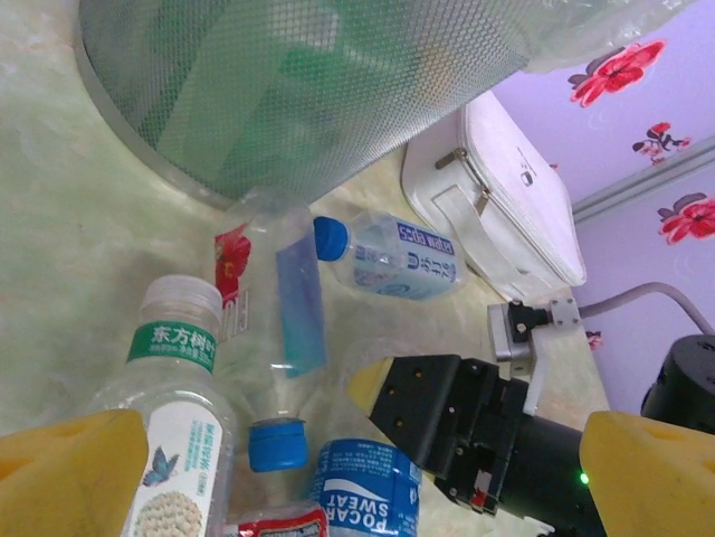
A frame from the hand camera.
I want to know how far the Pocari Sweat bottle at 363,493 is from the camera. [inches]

about 8.9 inches

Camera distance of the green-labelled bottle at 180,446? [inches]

about 6.7 inches

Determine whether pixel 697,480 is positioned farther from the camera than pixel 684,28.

nope

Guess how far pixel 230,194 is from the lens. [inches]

about 11.4 inches

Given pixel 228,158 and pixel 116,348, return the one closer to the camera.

pixel 116,348

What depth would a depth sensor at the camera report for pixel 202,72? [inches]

about 8.7 inches

